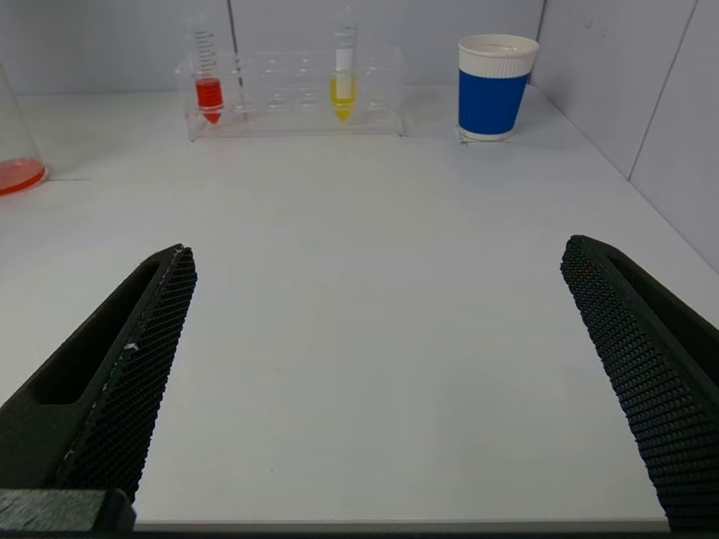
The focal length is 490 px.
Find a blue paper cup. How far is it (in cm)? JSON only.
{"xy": [496, 55], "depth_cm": 45.3}
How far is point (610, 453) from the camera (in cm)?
23.2
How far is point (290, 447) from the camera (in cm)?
24.0
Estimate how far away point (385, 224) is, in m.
0.40
